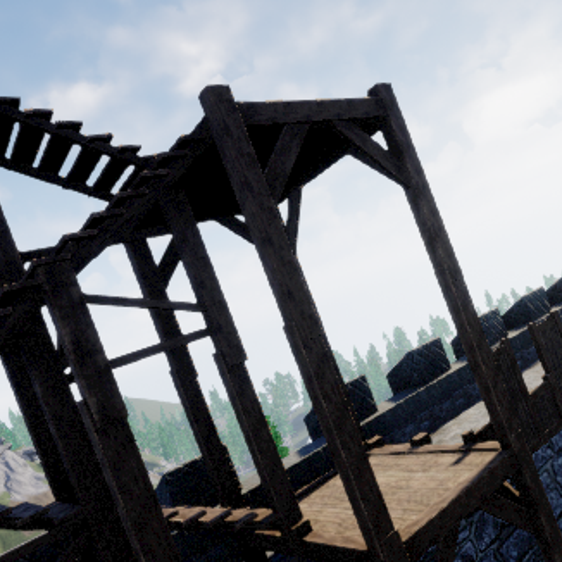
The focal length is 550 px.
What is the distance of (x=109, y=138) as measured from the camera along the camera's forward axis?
27.6ft

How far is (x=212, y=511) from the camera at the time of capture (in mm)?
8038

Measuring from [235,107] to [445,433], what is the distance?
30.6 feet

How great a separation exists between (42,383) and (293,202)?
231 inches

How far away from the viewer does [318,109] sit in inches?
306

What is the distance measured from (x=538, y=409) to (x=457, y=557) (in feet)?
11.7

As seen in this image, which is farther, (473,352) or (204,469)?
(204,469)

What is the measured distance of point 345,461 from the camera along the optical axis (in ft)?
21.0

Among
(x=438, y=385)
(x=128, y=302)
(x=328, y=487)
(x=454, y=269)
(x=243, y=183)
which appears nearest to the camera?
(x=243, y=183)

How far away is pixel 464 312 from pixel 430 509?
9.59ft

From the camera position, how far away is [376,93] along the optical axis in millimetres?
8553

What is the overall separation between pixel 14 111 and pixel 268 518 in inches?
259

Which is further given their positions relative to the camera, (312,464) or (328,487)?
(312,464)

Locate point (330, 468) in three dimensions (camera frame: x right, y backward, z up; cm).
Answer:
(111, -1168, -405)

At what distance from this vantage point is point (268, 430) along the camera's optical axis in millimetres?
8290

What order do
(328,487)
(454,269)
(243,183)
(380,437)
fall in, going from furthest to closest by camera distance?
(380,437)
(328,487)
(454,269)
(243,183)

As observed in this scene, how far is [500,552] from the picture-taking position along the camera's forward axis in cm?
886

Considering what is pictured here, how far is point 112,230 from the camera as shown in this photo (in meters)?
6.30

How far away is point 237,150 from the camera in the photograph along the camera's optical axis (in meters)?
6.82

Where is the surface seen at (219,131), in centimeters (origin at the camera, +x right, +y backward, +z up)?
(-68, -687, 177)

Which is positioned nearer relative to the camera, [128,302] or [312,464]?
[128,302]

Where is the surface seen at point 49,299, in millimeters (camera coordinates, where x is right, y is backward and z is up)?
(-2205, -5731, -193)

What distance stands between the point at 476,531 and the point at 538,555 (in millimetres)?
1736
